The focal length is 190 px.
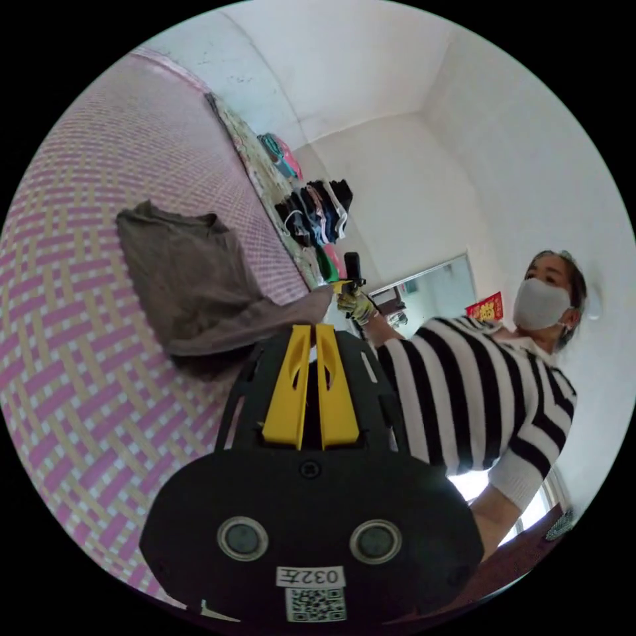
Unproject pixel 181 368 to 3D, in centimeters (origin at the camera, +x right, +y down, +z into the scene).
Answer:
(-18.9, 6.0, 20.7)

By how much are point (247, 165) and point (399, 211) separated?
1709 mm

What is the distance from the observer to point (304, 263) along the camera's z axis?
36.97 inches

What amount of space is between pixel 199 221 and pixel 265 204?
60.7 cm

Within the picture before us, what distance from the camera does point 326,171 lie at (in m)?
1.728

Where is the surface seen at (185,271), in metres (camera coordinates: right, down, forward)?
(-0.240, -0.093, 0.272)

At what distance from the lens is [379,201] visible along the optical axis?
5.842ft

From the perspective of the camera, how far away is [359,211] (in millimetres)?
1875

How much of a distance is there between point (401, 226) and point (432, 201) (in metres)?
0.529

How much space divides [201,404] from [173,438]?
65mm

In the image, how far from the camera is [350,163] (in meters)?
1.650

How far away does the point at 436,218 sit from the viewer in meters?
1.718

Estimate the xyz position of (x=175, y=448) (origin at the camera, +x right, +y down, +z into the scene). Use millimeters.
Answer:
(-172, 149, 150)

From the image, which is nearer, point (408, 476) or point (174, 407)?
point (408, 476)

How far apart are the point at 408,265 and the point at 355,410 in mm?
2301

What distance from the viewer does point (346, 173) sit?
5.596ft

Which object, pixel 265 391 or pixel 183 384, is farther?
pixel 183 384

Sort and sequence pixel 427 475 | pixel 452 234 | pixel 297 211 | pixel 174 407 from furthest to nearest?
pixel 452 234 > pixel 297 211 > pixel 174 407 > pixel 427 475

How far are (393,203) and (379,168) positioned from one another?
1.482 ft

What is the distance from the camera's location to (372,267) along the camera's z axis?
2.110 m

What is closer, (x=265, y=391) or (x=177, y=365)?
(x=265, y=391)

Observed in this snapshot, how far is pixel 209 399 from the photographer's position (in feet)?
0.754

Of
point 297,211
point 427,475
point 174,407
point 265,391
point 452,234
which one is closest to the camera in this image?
point 427,475
